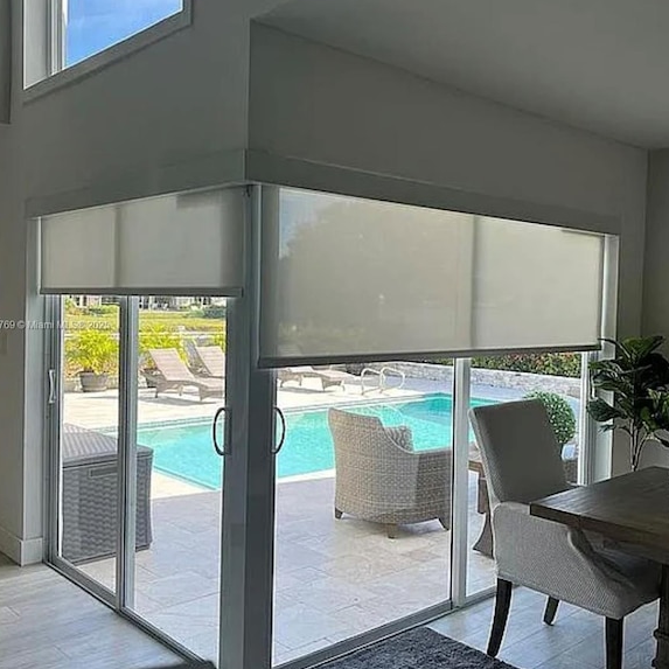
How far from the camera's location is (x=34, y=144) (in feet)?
13.3

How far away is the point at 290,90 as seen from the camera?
2.71 metres

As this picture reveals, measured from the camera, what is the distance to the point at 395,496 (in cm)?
348

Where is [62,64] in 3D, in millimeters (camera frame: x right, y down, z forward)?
(-1448, -1436, 4106)

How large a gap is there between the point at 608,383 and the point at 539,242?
2.90ft

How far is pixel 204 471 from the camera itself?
10.0 feet

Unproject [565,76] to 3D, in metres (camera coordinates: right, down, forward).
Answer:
(0.93, -1.03, 3.09)

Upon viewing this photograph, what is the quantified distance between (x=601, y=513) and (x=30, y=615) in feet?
8.29

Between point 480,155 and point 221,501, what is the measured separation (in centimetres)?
184

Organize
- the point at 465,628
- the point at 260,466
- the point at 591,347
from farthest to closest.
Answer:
the point at 591,347 → the point at 465,628 → the point at 260,466

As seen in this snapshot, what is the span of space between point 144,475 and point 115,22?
2.09m

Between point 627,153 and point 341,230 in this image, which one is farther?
point 627,153

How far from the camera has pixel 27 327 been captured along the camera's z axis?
13.5 ft

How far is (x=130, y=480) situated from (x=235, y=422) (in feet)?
3.19

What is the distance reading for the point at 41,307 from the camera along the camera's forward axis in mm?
4140

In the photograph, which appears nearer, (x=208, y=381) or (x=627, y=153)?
(x=208, y=381)

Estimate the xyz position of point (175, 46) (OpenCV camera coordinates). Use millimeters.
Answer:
(-610, -1108, 2961)

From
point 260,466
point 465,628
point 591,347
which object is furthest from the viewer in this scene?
point 591,347

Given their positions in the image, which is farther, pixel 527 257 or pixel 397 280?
pixel 527 257

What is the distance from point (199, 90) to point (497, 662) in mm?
2529

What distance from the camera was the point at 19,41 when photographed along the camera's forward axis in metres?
4.24

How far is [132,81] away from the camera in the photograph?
3.21 m

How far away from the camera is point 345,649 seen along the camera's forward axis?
10.5 feet
